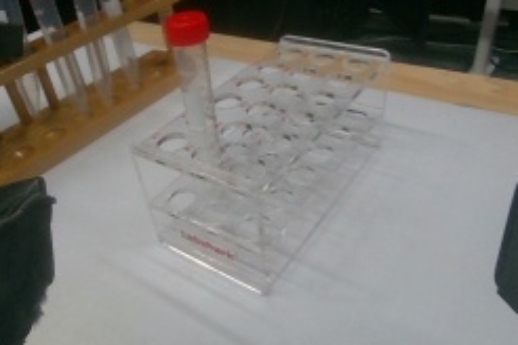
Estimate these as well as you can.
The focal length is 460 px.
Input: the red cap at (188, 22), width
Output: 0.8 inches
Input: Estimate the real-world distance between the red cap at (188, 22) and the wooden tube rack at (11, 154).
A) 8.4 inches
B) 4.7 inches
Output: A
